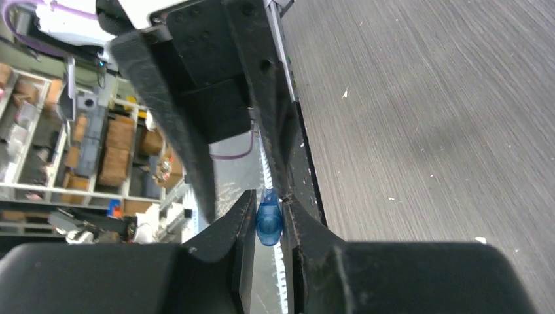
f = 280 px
Q1. Which of the surface at (95,131) or the surface at (415,227) is the shorter distance from the camera?
a. the surface at (95,131)
b. the surface at (415,227)
A1. b

Q2. So how far away from us is the surface at (506,63) in this picture?
a. 13.5 centimeters
b. 29.1 centimeters
A2. b

Q3. please estimate depth for the surface at (374,65)
a. 42.9 centimeters
b. 85.7 centimeters
c. 60.6 centimeters
A3. a

Q4. whats closer to the camera the surface at (199,65) or the surface at (358,52)
a. the surface at (358,52)
b. the surface at (199,65)
A4. b

Q5. What's the as-the-crow-flies distance from the surface at (415,227) to the surface at (241,142)?
a. 46.9 centimeters
b. 20.1 centimeters
c. 30.7 centimeters
A5. a

